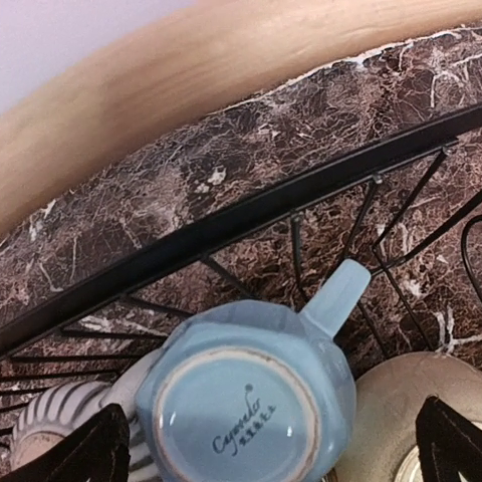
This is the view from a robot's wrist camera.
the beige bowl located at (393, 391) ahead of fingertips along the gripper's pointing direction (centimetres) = 4.2
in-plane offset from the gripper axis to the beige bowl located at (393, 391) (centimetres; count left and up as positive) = (-5.7, -3.6)
